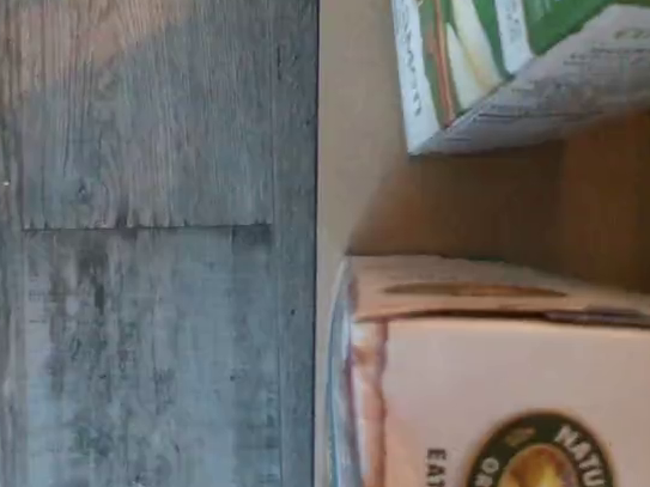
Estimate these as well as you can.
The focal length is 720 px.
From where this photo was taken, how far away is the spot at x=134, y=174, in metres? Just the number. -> 0.380
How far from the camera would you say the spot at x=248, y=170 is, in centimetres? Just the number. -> 37.9
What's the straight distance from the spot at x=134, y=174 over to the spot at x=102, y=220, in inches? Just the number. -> 1.2
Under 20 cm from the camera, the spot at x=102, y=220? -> no
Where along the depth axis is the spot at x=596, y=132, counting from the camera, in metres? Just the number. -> 0.298
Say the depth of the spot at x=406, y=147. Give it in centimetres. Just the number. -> 29.8
